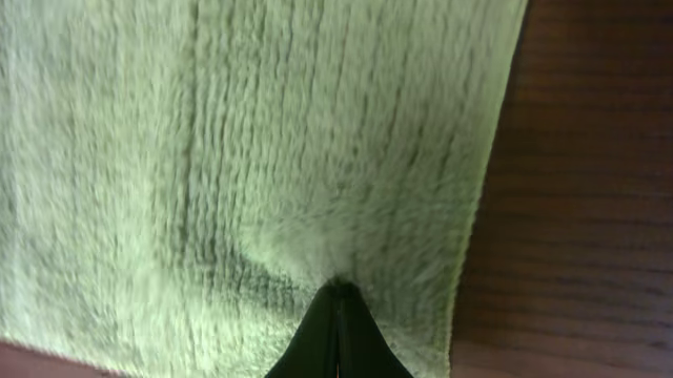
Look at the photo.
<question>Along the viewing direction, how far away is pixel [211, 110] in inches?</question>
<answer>3.5 inches</answer>
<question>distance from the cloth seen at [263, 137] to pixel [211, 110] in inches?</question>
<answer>0.6 inches</answer>
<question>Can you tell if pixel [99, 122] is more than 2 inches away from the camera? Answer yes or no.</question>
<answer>yes</answer>
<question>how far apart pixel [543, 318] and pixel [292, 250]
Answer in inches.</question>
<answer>2.7 inches</answer>
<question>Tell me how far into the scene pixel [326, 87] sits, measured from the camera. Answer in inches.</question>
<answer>3.3 inches</answer>
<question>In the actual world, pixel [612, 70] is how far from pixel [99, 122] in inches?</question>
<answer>5.3 inches</answer>
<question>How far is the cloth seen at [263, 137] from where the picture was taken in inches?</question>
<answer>3.5 inches</answer>
